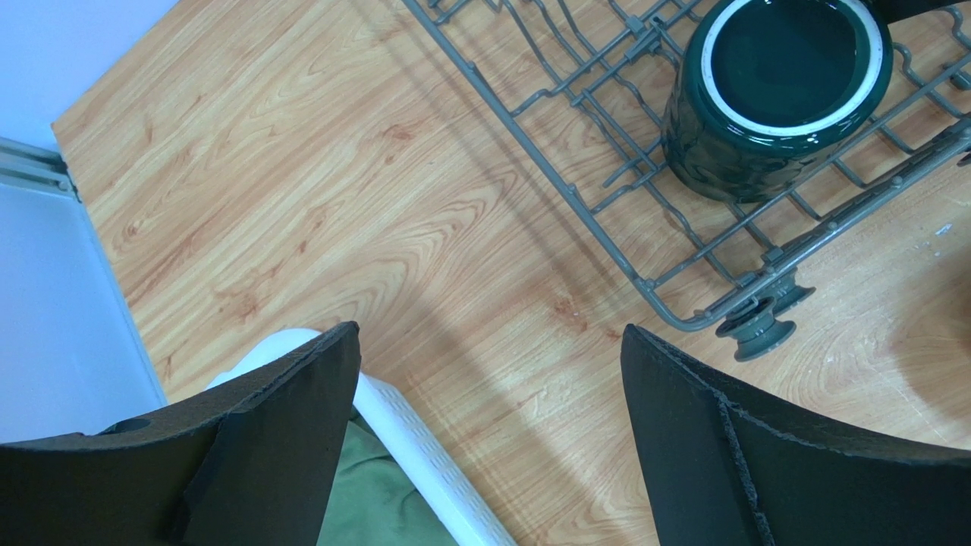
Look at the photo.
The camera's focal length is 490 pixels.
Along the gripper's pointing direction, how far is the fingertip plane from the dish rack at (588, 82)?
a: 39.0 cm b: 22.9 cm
b
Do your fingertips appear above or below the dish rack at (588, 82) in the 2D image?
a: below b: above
a
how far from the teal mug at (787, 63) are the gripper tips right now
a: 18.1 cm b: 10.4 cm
a
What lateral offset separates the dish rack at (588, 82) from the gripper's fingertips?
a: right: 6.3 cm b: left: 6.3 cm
a
